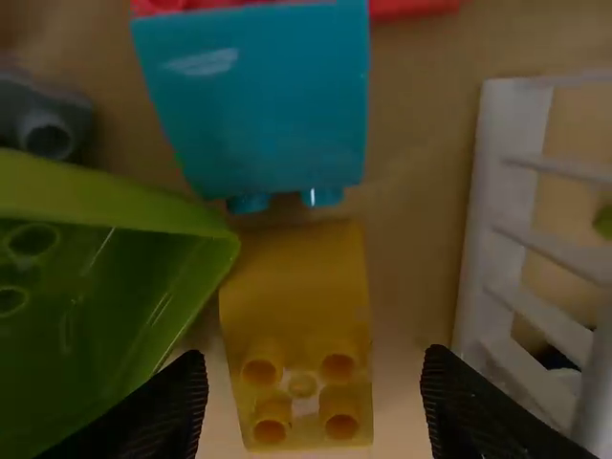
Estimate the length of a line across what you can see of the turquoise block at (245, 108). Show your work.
Physical size ≈ 3.3 cm
Edges: (159, 116), (367, 98)
Apparent size = √((367 - 159)² + (116 - 98)²) = 209 px
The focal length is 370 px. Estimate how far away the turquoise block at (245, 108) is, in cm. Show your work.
Distance from the camera = focal length · physical size / apparent size = 370 · 3.3 / 209 = 5.8 cm
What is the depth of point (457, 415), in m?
0.074
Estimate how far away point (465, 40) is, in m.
0.081
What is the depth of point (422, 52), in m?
0.081
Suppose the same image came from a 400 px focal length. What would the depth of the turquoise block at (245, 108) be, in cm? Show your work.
Distance from the camera = focal length · physical size / apparent size = 400 · 3.3 / 209 = 6.3 cm
